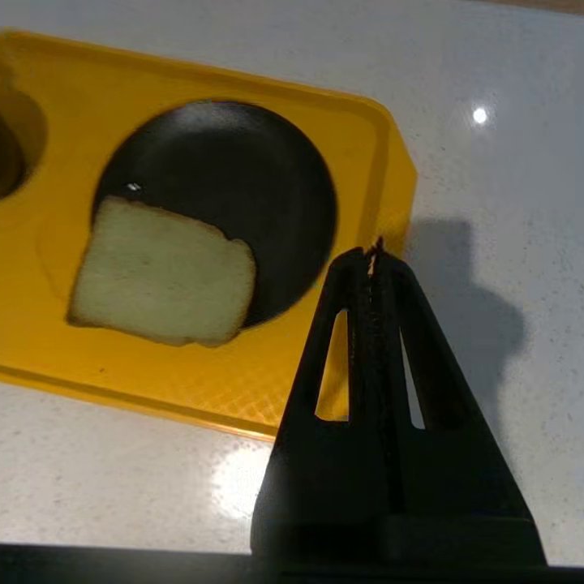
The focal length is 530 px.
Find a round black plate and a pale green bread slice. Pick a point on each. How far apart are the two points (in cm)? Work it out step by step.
Round black plate: at (234, 169), depth: about 43.8 cm
Pale green bread slice: at (162, 276), depth: about 40.4 cm
Difference across the image: about 10.3 cm
Depth difference = 43.8 - 40.4 = 3.4 cm
Straight-line distance = sqrt(difference across the image^2 + depth difference^2) = sqrt(10.3^2 + 3.4^2) = 10.8 cm
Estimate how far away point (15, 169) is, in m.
0.439
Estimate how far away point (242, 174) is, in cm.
43.7
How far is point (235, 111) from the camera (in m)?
0.441
